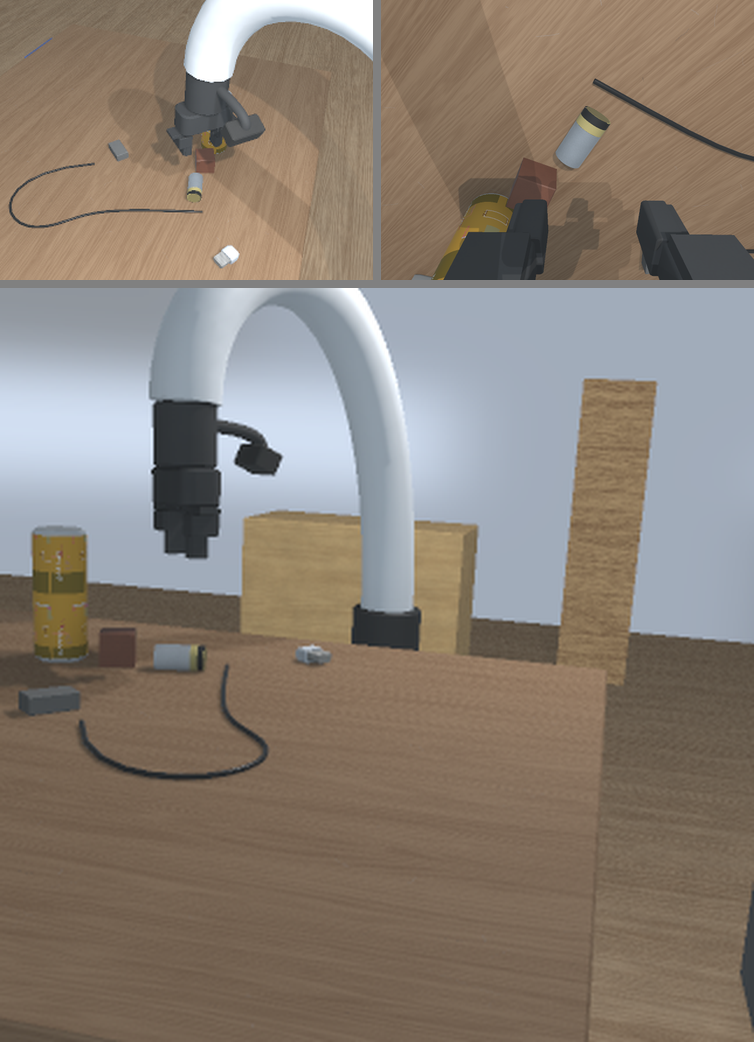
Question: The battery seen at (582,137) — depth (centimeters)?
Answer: approx. 19.0 centimeters

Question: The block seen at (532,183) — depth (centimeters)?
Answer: approx. 19.6 centimeters

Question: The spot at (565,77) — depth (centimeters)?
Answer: approx. 19.4 centimeters

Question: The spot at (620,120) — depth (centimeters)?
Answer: approx. 21.2 centimeters

